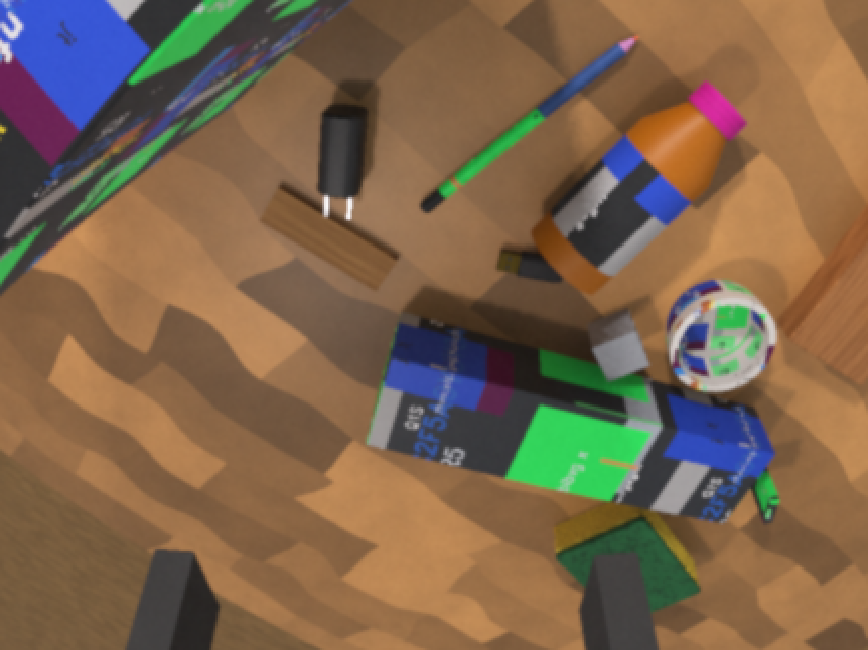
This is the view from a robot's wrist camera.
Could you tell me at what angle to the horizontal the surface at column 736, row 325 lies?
1 deg
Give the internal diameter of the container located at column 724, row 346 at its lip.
57 mm
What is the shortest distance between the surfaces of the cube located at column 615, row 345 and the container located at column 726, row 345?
13 mm
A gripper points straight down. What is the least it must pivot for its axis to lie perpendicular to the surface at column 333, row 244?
0 deg
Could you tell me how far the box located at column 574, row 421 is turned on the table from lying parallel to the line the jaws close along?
16 deg
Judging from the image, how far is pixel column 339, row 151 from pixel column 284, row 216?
62 mm
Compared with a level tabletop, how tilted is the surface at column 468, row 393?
0 deg
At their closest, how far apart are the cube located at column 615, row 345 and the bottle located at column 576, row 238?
35 mm
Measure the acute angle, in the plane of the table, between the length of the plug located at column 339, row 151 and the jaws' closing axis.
83 deg
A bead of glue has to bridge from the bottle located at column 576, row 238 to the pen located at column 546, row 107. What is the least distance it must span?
30 mm
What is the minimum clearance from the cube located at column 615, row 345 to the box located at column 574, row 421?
6 mm
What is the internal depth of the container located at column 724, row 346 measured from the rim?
26 mm
